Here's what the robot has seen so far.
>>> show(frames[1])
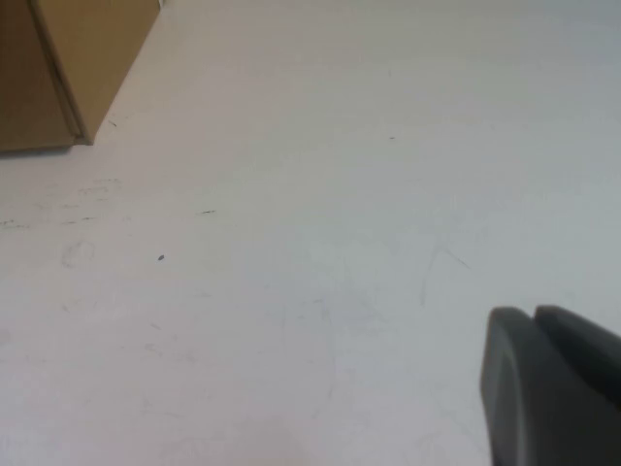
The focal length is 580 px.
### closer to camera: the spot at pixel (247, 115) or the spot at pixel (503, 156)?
the spot at pixel (503, 156)

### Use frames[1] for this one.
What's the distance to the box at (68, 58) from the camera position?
~41.8 cm

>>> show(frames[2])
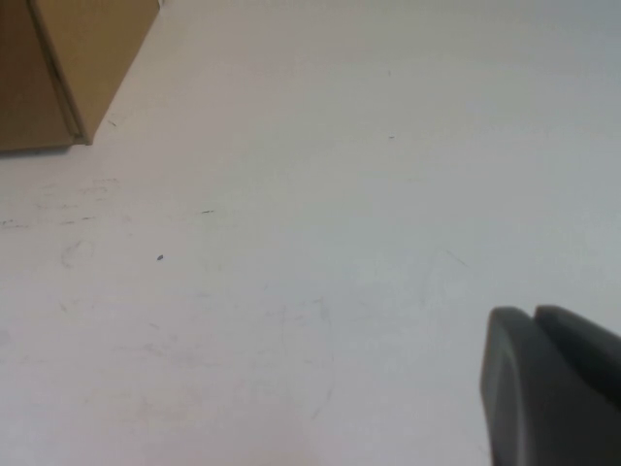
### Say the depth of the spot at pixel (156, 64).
~56.4 cm

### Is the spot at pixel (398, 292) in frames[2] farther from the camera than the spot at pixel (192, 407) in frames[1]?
yes

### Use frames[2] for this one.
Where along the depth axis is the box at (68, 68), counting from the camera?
~41.8 cm

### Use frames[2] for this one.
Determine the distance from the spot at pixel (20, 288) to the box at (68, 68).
~17.1 cm

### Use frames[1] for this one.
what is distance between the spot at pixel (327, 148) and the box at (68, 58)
~19.3 cm

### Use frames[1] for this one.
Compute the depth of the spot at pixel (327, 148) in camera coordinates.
~42.0 cm

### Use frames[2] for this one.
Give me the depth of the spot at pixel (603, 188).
~35.3 cm

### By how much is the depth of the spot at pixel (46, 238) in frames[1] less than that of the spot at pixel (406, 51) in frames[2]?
16.1 cm

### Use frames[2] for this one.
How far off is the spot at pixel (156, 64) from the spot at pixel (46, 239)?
~25.8 cm

